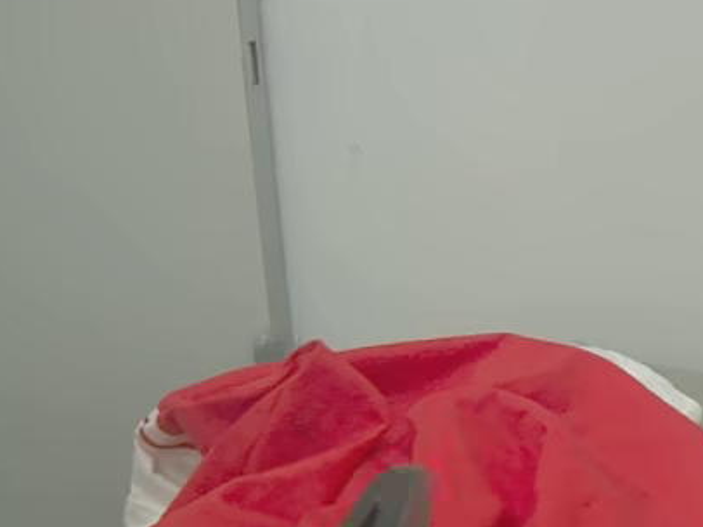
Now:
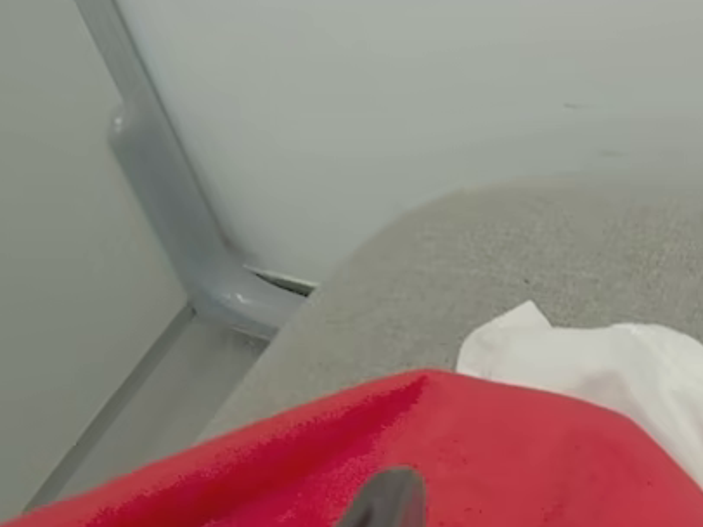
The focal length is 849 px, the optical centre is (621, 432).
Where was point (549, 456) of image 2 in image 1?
[572, 355]
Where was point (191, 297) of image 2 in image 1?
hidden
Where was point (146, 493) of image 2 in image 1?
[352, 356]
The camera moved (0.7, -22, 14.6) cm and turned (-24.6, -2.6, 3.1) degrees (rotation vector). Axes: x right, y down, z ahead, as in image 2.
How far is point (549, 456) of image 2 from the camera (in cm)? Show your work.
In image 1: (572, 355)
Lens distortion: small
Corrected for the turn = (572, 355) rotated by (24.6, 2.6, -3.1) degrees = (591, -51)
Shift in y = -51 − 456 = -507 px
Pixels from centre = -51 − 432 = -483 px
Depth = (focal length × move down − pixels from centre × move ahead) / shift = (849 × (-22) − (-483) × 14.6) / (-507) = (-18678 − (-7051.8)) / (-507) = -11626.2 / (-507) = 22.9 cm
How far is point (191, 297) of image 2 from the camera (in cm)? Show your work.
In image 1: hidden, so can't triangulate
Depth by eye ≈ 73.3 cm
